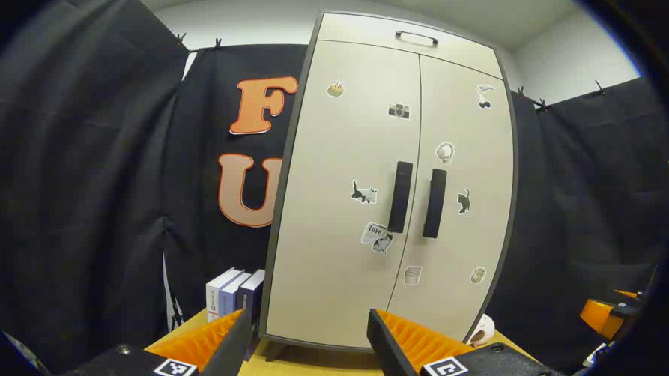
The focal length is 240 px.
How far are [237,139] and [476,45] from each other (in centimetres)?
92.4

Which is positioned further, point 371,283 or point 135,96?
point 135,96

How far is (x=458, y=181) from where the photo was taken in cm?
42.8

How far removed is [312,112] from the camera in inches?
18.38

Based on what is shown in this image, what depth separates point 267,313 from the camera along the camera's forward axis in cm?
45.2

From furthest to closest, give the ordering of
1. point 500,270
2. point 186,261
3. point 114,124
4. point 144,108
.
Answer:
point 186,261 > point 144,108 > point 114,124 > point 500,270

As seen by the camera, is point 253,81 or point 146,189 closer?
point 146,189

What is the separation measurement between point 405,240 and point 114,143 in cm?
91.3

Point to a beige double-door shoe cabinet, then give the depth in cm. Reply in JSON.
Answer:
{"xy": [388, 186], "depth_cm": 44.9}

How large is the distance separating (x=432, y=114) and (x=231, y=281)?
624mm

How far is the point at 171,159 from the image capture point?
0.844m

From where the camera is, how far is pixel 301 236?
0.456 meters

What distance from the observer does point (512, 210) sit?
1.367ft

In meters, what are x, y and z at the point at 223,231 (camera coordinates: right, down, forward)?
(-0.457, 0.202, 0.901)

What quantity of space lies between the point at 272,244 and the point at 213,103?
32.21 inches

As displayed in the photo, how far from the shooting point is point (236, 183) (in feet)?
2.940

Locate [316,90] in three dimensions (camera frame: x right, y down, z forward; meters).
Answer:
(-0.034, -0.236, 0.469)

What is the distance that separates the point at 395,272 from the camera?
1.443ft
